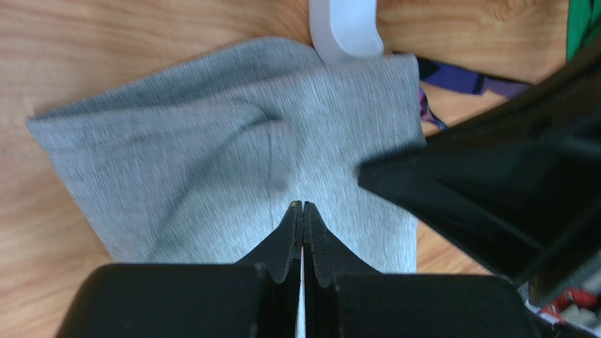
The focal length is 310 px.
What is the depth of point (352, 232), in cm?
17.1
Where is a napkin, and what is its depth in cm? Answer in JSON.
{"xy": [211, 162], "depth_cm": 13.1}
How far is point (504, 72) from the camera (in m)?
0.27
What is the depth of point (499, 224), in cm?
11.7
